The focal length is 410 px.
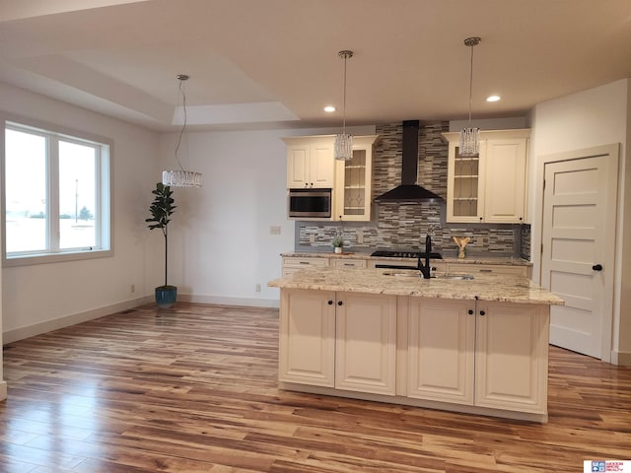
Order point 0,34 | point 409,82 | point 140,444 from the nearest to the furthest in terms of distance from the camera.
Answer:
1. point 140,444
2. point 0,34
3. point 409,82

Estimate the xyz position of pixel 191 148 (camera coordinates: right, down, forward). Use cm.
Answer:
(-192, -137, 639)

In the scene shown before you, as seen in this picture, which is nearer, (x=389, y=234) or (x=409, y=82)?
(x=409, y=82)

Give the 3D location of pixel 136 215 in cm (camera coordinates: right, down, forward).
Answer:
(-263, -31, 607)

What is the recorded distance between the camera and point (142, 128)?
6102 mm

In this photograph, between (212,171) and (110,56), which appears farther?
(212,171)

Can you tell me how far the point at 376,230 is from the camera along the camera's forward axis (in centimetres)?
578

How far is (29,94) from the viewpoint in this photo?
4422mm

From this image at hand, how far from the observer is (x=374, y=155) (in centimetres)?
566

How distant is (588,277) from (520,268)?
703 millimetres

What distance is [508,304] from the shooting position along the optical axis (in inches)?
105

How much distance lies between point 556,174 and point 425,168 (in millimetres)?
1588

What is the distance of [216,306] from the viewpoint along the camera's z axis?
242 inches

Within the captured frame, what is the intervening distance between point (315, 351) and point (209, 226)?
12.5 ft

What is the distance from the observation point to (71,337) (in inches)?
178

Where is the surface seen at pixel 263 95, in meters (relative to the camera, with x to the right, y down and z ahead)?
(-0.65, -1.78, 5.19)

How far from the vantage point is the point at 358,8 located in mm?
2520

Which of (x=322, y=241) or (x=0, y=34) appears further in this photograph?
(x=322, y=241)

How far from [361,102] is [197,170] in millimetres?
2941

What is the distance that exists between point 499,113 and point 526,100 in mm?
611

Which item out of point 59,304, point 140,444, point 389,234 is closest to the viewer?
point 140,444

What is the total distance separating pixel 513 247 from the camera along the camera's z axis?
5.34m

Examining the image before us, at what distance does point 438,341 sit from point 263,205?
3885mm
